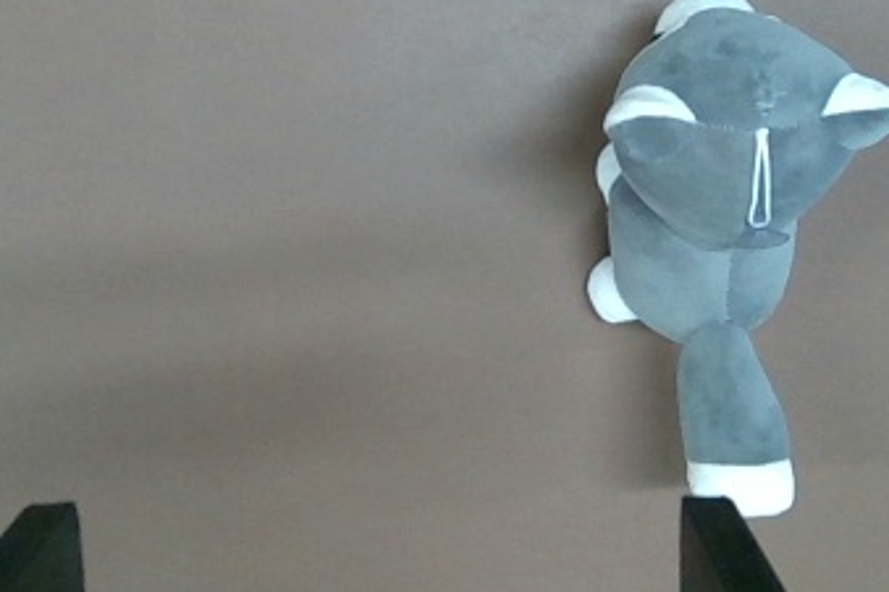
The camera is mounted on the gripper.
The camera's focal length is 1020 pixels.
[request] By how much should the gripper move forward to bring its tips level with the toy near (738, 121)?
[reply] Roughly 30.2 centimeters.
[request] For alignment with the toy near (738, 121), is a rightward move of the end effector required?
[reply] yep
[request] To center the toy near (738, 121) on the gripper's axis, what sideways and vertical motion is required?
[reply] Right 14.5 centimeters, up 3.6 centimeters.
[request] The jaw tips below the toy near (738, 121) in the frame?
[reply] Yep.
